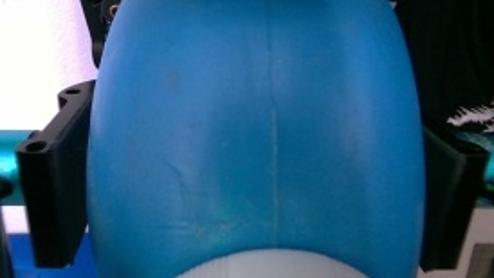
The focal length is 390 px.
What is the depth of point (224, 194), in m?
0.060
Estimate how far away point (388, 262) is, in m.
0.063
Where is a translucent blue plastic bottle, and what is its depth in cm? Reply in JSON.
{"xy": [256, 138], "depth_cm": 6.1}
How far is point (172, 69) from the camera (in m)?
0.064
